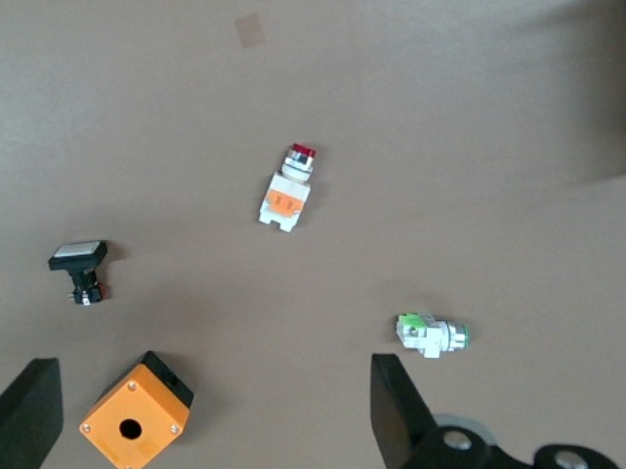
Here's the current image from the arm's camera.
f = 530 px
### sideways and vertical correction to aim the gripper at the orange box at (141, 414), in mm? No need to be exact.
94 mm left and 195 mm down

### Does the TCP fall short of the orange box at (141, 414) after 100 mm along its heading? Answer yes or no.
yes

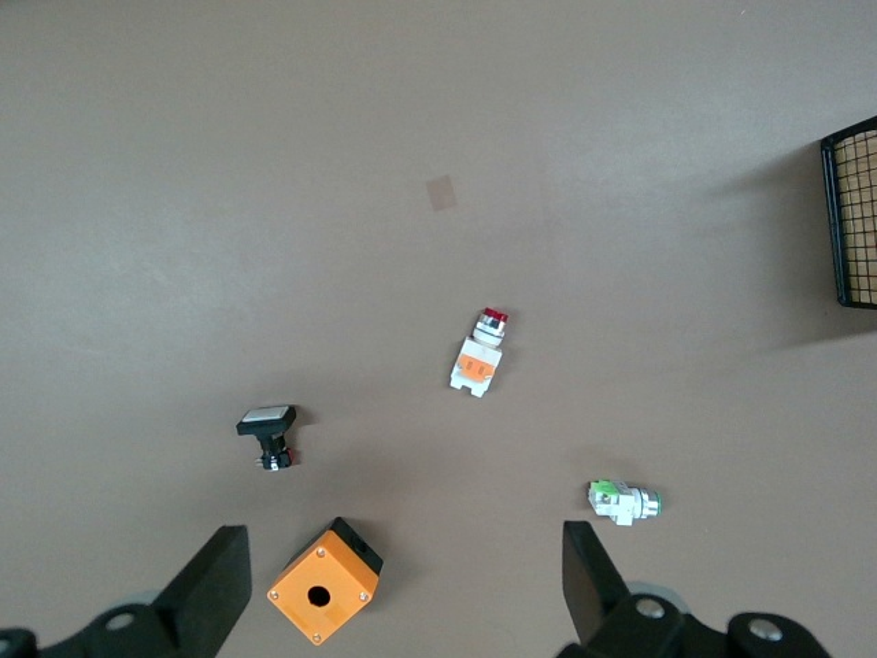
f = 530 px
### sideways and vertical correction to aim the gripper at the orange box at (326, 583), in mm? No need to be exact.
98 mm left and 196 mm down

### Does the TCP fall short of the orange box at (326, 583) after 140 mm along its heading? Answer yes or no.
yes

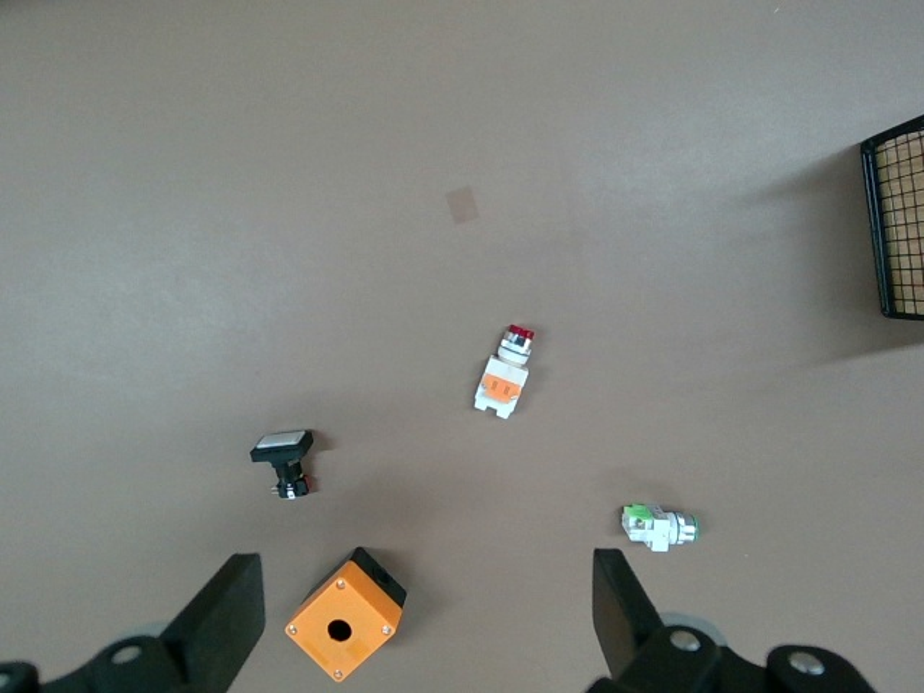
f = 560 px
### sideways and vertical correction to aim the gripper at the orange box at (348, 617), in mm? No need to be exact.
94 mm left and 199 mm down

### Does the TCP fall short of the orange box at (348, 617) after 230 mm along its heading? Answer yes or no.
yes

